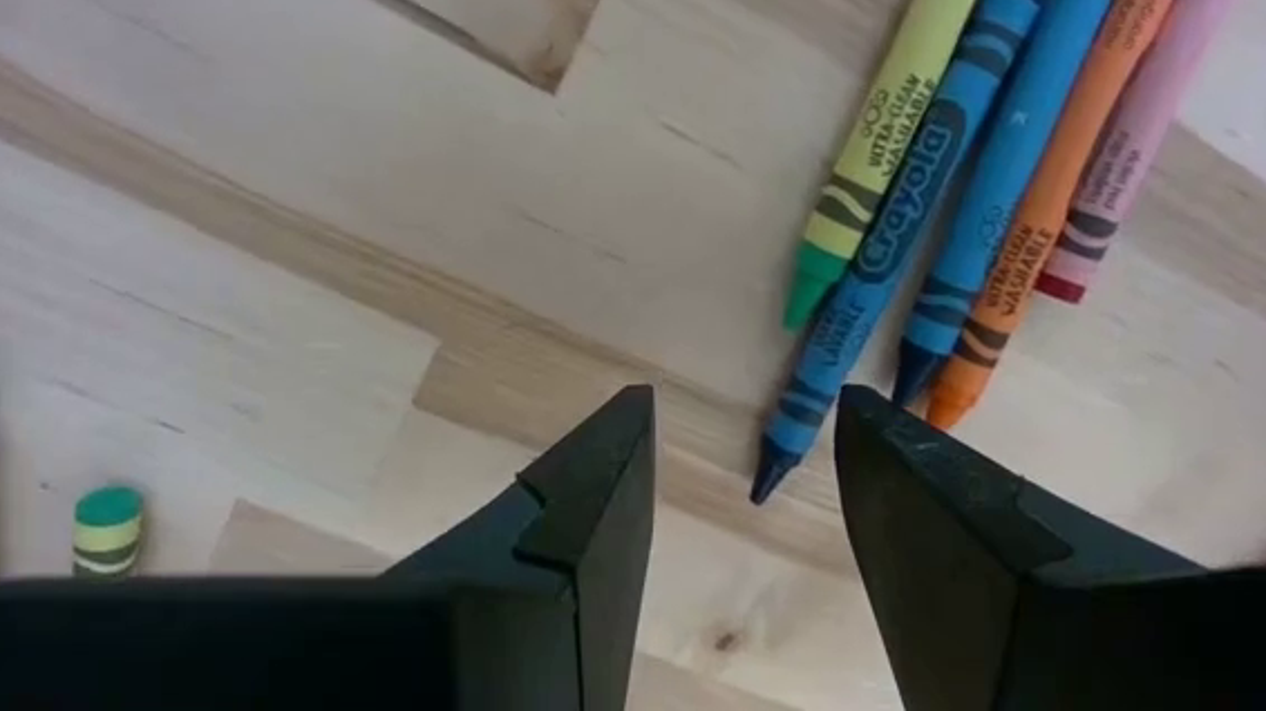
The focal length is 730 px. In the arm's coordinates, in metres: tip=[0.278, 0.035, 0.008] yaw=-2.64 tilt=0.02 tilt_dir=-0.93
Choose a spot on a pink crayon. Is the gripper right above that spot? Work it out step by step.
Pink crayon: at (1148, 108)
Going straight down, the gripper lands at: (755, 378)
Error right in the image ~ 0.058 m
Error up in the image ~ 0.046 m
Image right, in the arm's axes = (cos(yaw), sin(yaw)) = (cos(-2.64), sin(-2.64)) = (-0.877, -0.481)
Image up, in the arm's axes = (-sin(yaw), cos(yaw)) = (0.481, -0.877)
Move = error right * image right + error up * image up = 0.058 * (-0.877, -0.481) + 0.046 * (0.481, -0.877) = (-0.029, -0.068) m
Goal = tip + move = (0.278, 0.035) + (-0.029, -0.068) = (0.249, -0.033) m
Distance to move = sqrt((-0.029)**2 + (-0.068)**2) = 0.074 m
Lined up (within 0.02 m)? 0.074 >= 0.02, so no
